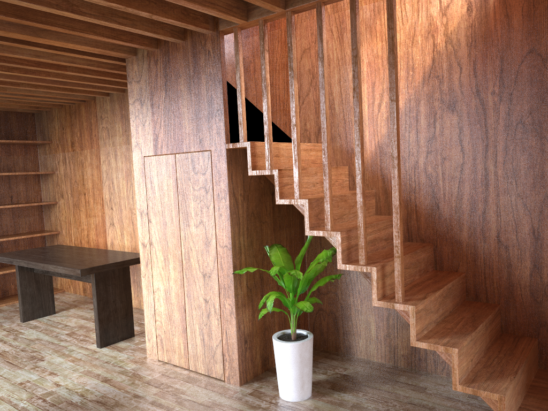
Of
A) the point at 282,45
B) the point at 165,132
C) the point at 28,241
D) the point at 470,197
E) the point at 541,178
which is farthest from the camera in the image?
the point at 28,241

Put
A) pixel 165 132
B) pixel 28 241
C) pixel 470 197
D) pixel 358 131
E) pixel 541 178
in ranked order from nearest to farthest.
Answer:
pixel 358 131 → pixel 541 178 → pixel 470 197 → pixel 165 132 → pixel 28 241

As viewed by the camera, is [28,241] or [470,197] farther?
[28,241]

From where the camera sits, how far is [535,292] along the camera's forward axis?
2.76 meters

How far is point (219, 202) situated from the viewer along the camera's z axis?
309cm

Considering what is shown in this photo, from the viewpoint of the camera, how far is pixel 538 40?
104 inches

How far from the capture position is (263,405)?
2856mm

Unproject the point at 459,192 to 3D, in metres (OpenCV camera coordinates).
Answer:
(1.11, -0.10, 2.97)

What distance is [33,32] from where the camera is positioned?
114 inches

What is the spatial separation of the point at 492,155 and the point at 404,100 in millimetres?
669

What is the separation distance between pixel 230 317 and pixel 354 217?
104 centimetres

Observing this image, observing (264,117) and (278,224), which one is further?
(278,224)

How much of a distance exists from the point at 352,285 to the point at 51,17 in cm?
261

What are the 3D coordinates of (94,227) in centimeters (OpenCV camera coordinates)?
(-217, 23, 552)

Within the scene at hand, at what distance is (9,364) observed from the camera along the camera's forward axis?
12.2 ft

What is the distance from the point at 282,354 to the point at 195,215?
1.09m

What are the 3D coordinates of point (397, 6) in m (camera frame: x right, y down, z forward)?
(0.76, -1.32, 3.10)

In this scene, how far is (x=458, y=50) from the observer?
290 centimetres

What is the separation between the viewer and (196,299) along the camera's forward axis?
3.32 metres

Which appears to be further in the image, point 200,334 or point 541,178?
point 200,334

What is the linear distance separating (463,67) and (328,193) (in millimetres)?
1179

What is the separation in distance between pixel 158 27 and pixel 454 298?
246cm

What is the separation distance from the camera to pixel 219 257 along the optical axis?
3135mm
